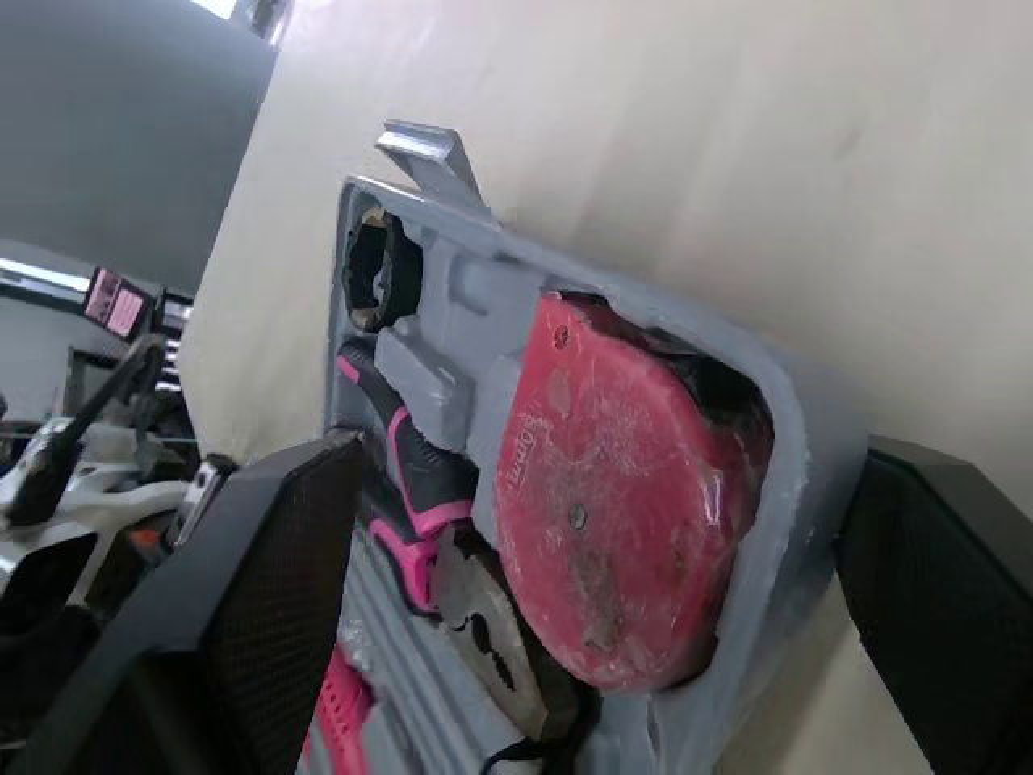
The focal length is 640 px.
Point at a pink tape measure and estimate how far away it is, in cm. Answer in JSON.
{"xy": [615, 486], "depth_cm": 9.9}
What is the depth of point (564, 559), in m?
0.109
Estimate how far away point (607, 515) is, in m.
0.101
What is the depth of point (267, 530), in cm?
6.6
